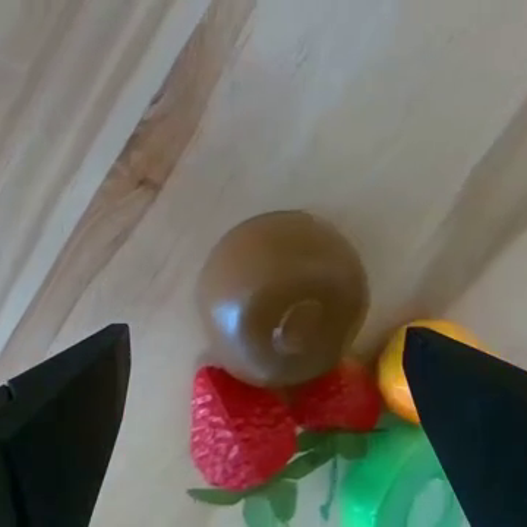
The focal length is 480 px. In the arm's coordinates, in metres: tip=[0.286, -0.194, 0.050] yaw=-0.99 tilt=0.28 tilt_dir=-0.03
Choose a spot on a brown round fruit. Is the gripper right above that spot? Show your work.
Brown round fruit: pixel (281, 297)
Where the gripper would land: (254, 335)
Gap right in the picture ≈ 0.007 m
Gap up in the picture ≈ 0.010 m
Picture right, in the arm's axes = (cos(yaw), sin(yaw)) = (cos(-0.99), sin(-0.99)) = (0.549, -0.836)
Picture up, in the arm's axes = (-sin(yaw), cos(yaw)) = (0.836, 0.549)
Move = gap right · picture right + gap up · picture up = 0.007 · (0.549, -0.836) + 0.010 · (0.836, 0.549) = (0.012, 0.000) m
Goal = tip + move = (0.286, -0.194) + (0.012, 0.000) = (0.298, -0.194) m
Length of the move = √(0.012² + 0.000²) = 0.012 m
Lined up (within 0.02 m)? 0.012 < 0.02, so yes
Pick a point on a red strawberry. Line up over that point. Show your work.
Red strawberry: pixel (242, 431)
Where the gripper would land: (254, 335)
Gap right in the picture ≈ -0.001 m
Gap up in the picture ≈ -0.028 m
Picture right, in the arm's axes = (cos(yaw), sin(yaw)) = (cos(-0.99), sin(-0.99)) = (0.549, -0.836)
Picture up, in the arm's axes = (-sin(yaw), cos(yaw)) = (0.836, 0.549)
Move = gap right · picture right + gap up · picture up = -0.001 · (0.549, -0.836) + (-0.028) · (0.836, 0.549) = (-0.024, -0.015) m
Goal = tip + move = (0.286, -0.194) + (-0.024, -0.015) = (0.262, -0.209) m
Length of the move = √((-0.024)² + (-0.015)²) = 0.028 m
Lined up to begin with (within 0.02 m)? 0.028 ≥ 0.02, so no
